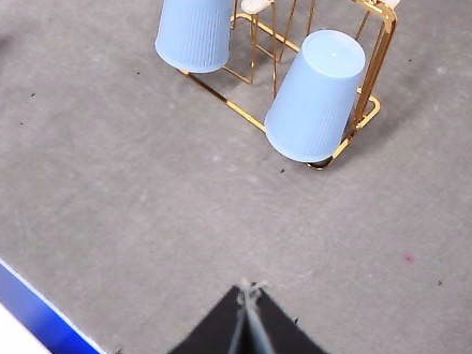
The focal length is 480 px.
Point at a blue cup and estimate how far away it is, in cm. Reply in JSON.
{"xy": [193, 38], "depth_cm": 46.3}
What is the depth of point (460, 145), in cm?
55.2
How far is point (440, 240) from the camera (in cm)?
49.6
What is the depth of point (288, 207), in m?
0.504
